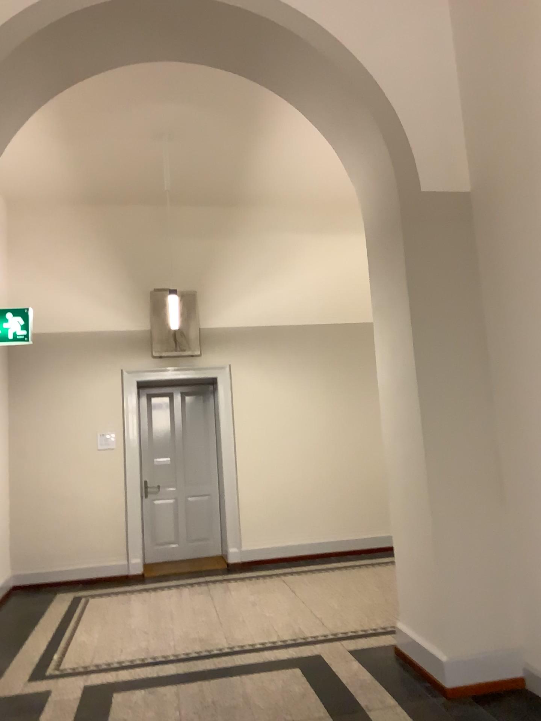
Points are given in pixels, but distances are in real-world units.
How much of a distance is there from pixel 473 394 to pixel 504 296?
2.05 ft

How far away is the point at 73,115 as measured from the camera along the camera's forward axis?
485 centimetres

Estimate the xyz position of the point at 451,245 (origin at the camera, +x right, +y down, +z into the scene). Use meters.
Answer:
(1.14, -0.72, 3.85)

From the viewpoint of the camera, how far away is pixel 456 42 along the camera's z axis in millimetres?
4008

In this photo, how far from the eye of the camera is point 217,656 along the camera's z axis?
171 inches

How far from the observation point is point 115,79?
475 centimetres

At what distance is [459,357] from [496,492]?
85 centimetres

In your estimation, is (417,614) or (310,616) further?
(310,616)

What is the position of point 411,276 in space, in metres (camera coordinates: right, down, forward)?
(0.88, -0.52, 3.78)

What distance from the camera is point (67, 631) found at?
193 inches

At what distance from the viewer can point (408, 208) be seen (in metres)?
3.81

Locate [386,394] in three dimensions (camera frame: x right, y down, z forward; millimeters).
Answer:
(753, 236, 3969)

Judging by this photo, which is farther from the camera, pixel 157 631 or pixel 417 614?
pixel 157 631

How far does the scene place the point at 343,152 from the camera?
4.35 meters

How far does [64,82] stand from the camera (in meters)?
4.00

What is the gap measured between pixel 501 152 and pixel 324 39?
53.3 inches

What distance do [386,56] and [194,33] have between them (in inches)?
51.0

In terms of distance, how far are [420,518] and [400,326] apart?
1224 mm

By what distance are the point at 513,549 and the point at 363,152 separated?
2.74 meters

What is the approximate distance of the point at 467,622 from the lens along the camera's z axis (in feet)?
11.5
